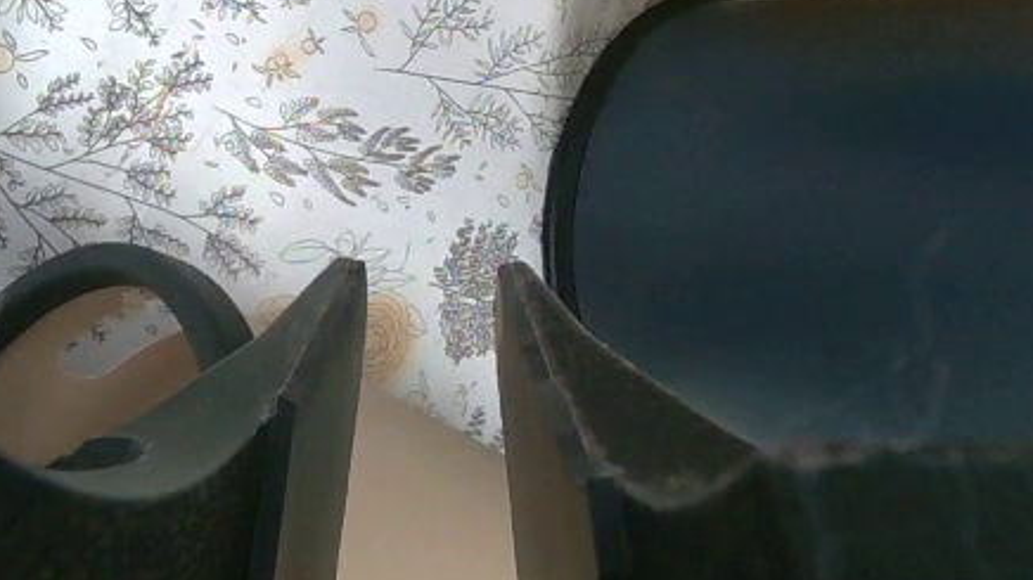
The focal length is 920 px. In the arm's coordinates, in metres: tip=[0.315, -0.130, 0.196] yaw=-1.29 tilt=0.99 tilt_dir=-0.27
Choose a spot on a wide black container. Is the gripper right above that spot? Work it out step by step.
Wide black container: at (903, 216)
Spot straight below the gripper: (68, 184)
Error right in the image ≈ 0.221 m
Error up in the image ≈ -0.011 m
Image right, in the arm's axes = (cos(yaw), sin(yaw)) = (cos(-1.29), sin(-1.29)) = (0.277, -0.961)
Image up, in the arm's axes = (-sin(yaw), cos(yaw)) = (0.961, 0.277)
Move = error right × image right + error up × image up = 0.221 × (0.277, -0.961) + (-0.011) × (0.961, 0.277) = (0.051, -0.215) m
New position = tip + move = (0.315, -0.130) + (0.051, -0.215) = (0.366, -0.345) m
Length of the move = √(0.051² + (-0.215)²) = 0.221 m
Lined up (within 0.02 m)? 0.221 ≥ 0.02, so no
